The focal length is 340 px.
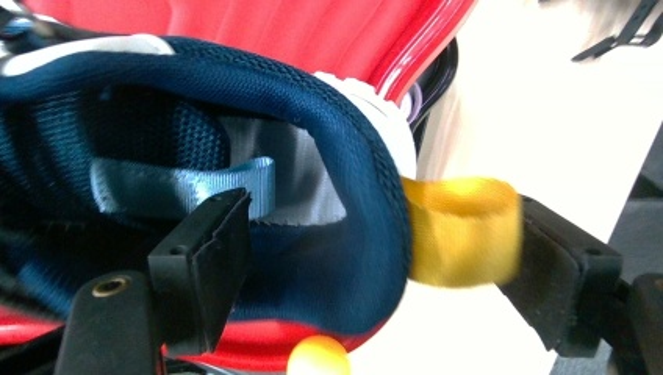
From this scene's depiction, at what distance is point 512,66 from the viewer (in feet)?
1.400

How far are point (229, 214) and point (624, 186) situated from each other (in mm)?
501

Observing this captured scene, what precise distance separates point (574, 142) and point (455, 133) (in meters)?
0.141

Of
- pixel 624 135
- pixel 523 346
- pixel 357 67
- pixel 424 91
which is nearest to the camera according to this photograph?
pixel 357 67

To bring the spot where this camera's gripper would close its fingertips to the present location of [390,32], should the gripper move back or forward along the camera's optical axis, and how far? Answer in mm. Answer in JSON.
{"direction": "forward", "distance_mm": 62}

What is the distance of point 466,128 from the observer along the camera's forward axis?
17.67 inches

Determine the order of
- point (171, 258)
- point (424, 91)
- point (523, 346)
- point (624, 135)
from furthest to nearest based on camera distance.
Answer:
point (523, 346) → point (624, 135) → point (424, 91) → point (171, 258)

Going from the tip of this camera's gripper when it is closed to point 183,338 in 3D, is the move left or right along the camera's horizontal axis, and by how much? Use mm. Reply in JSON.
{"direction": "left", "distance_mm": 41}

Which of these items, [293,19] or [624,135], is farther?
[624,135]

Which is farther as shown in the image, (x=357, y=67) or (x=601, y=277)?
(x=357, y=67)

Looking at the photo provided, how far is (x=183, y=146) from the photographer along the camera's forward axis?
0.416ft

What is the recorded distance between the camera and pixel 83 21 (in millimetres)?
146

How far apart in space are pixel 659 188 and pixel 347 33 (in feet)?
1.940

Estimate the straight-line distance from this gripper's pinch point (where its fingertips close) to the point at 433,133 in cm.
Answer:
38.0

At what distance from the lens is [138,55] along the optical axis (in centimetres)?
10.0

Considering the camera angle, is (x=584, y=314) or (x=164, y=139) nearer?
(x=584, y=314)

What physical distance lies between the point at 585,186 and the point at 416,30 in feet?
1.247

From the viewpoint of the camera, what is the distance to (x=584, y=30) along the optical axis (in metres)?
0.403

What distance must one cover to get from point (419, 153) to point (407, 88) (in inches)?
11.87

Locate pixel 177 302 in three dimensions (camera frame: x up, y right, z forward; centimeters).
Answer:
(-2.3, -3.0, 6.7)

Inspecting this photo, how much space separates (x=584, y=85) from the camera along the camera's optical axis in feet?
1.339

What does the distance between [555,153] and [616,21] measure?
164mm

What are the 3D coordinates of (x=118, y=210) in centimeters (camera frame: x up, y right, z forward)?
(-0.8, -7.4, 11.7)

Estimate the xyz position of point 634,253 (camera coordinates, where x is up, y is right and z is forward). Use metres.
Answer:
(-0.101, 0.457, 0.506)

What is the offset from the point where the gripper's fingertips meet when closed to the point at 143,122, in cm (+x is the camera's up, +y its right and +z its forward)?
(3.0, -7.8, 0.9)

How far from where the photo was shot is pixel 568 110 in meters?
0.415

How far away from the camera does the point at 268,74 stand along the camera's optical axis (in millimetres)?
84
